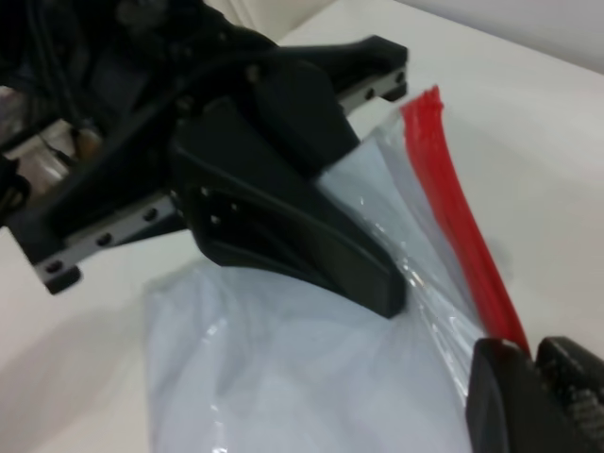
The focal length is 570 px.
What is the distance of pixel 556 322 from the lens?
0.275 meters

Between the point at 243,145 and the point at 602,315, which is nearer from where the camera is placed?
the point at 243,145

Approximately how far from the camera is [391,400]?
28.5cm

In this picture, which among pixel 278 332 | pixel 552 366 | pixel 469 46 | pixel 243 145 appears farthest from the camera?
pixel 469 46

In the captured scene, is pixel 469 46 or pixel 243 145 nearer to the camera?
pixel 243 145

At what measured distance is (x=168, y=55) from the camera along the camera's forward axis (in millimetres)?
178

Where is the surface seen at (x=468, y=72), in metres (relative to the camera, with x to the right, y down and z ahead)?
(0.128, -0.119, 0.431)

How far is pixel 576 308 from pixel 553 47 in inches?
9.24

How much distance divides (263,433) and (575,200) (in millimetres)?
209

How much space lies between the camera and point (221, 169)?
0.151m

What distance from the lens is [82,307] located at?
0.458 meters

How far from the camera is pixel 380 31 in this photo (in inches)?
20.86

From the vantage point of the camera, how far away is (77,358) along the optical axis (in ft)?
1.375

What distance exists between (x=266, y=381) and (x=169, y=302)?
117 millimetres

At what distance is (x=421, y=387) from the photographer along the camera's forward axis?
0.924ft

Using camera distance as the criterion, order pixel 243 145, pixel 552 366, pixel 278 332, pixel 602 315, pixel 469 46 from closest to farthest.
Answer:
pixel 552 366 → pixel 243 145 → pixel 602 315 → pixel 278 332 → pixel 469 46

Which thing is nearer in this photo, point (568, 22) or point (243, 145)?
point (243, 145)

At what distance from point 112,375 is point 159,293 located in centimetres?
6.5

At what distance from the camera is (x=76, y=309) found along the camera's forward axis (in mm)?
459

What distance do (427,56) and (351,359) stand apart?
0.905 ft

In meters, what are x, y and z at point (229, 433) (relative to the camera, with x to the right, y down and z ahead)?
(-0.037, 0.111, 0.317)

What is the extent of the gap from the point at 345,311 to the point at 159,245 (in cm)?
19.4

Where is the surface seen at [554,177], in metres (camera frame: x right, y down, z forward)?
(0.147, -0.031, 0.330)
